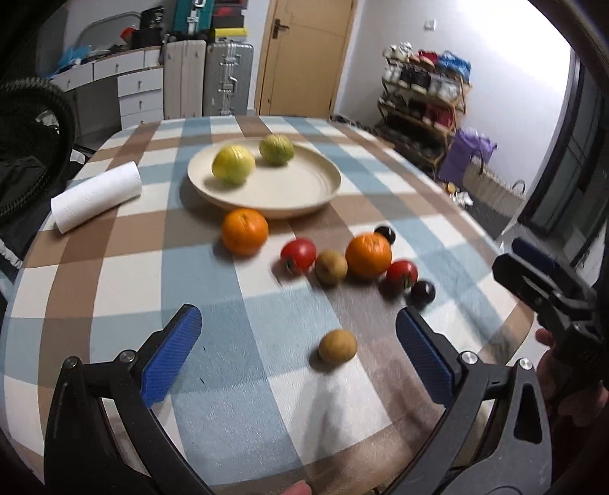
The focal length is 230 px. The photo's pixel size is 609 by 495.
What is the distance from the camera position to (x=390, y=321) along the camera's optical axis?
0.589 ft

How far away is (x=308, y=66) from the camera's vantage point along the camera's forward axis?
1.932 meters

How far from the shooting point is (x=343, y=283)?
0.667ft

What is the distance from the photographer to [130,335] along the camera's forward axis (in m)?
0.129

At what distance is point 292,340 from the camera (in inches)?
6.16

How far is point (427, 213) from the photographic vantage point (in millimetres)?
329

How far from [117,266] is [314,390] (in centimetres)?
19.6

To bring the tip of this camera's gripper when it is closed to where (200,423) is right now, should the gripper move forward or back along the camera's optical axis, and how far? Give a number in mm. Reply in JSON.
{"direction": "back", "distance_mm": 31}

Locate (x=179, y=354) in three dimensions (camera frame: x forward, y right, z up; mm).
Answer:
(83, -52, -51)

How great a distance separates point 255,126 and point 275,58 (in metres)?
1.938

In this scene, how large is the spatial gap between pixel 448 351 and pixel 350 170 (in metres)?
0.357

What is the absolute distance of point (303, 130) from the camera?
0.517 metres

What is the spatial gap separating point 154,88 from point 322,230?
1710mm

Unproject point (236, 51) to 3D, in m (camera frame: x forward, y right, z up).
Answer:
(1.211, -0.434, 1.312)

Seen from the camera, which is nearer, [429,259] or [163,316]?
[163,316]

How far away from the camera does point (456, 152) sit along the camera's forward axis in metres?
1.119

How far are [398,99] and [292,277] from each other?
183.5 cm

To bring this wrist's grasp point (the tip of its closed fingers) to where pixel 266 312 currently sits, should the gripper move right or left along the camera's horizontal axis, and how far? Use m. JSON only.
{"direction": "left", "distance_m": 0.024}

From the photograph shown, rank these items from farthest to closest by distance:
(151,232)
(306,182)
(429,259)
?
(306,182) → (429,259) → (151,232)

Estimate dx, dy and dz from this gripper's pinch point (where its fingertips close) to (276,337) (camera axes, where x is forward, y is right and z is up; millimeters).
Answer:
(26, -15, -35)

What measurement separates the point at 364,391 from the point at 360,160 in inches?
15.89

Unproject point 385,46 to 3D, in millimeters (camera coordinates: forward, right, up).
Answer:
(1556, 824, 1840)

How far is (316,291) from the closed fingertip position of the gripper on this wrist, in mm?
65

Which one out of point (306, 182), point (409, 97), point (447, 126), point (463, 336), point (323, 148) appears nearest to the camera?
point (463, 336)

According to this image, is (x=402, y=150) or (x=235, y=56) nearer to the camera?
(x=235, y=56)

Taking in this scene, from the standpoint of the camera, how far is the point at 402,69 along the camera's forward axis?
122.9 cm

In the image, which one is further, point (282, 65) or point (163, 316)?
point (282, 65)
